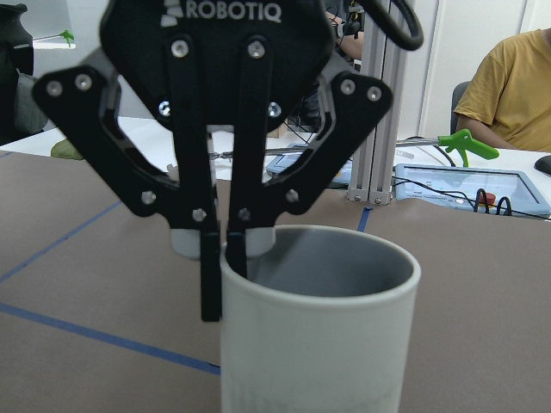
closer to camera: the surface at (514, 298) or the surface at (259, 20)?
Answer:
surface at (259, 20)
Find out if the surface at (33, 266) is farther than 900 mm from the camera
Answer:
No
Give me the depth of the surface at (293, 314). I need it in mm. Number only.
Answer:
119
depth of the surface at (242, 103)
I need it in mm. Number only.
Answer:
136
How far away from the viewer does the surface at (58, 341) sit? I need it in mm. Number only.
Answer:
392
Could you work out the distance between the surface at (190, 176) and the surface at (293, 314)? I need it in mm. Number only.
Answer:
62
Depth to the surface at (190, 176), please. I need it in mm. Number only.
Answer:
144
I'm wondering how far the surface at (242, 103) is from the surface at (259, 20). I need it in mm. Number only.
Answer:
27
